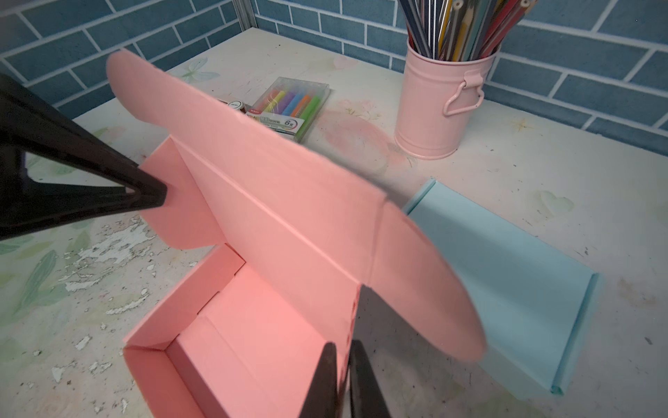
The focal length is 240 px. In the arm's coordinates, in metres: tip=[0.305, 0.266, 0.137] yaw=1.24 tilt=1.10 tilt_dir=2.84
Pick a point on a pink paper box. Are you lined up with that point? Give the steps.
Pink paper box: at (249, 333)
Spot straight below the gripper: (347, 379)
Gap right in the image ≈ -0.088 m
Gap up in the image ≈ 0.033 m
Image right, in the arm's axes = (cos(yaw), sin(yaw)) = (cos(1.24), sin(1.24)) = (0.325, 0.946)
Image up, in the arm's axes = (-sin(yaw), cos(yaw)) = (-0.946, 0.325)
Move = gap right × image right + gap up × image up = -0.088 × (0.325, 0.946) + 0.033 × (-0.946, 0.325) = (-0.060, -0.073) m
Goal = tip + move = (0.305, 0.266) + (-0.060, -0.073) = (0.245, 0.193) m
Length of the move = √((-0.060)² + (-0.073)²) = 0.094 m
Lined up (within 0.02 m)? 0.094 ≥ 0.02, so no
